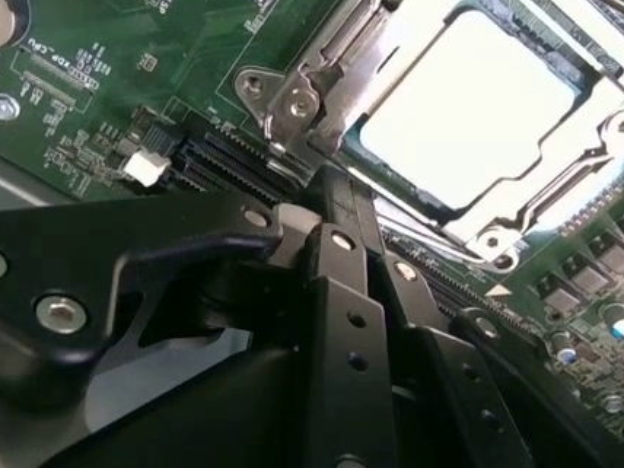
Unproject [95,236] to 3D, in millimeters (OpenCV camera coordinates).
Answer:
(-32, 0, 85)

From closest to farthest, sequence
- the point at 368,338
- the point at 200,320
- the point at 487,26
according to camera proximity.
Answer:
the point at 368,338, the point at 200,320, the point at 487,26

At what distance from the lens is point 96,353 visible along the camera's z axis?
0.225ft

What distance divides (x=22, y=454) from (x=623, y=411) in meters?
0.226

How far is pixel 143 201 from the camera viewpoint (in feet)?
0.322

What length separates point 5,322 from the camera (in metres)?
0.065

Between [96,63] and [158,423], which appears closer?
[158,423]

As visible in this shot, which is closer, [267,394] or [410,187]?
[267,394]

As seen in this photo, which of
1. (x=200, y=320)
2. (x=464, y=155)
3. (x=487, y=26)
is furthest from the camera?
(x=464, y=155)

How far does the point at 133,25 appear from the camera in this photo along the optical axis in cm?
14.5

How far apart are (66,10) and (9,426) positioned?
0.115m

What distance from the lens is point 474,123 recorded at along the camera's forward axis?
150 millimetres

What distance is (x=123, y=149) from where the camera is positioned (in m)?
0.163

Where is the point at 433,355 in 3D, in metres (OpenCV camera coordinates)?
(0.020, 0.020, 0.095)

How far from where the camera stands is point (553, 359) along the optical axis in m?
0.205

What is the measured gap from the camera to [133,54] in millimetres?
150

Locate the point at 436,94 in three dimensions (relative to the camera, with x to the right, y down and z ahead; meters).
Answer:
(0.031, -0.035, 0.145)

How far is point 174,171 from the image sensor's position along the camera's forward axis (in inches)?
6.30

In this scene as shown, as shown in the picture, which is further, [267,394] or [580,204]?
[580,204]

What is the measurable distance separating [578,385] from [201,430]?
0.188 meters

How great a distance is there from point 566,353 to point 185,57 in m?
0.154

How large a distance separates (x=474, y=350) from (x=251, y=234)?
0.146 ft
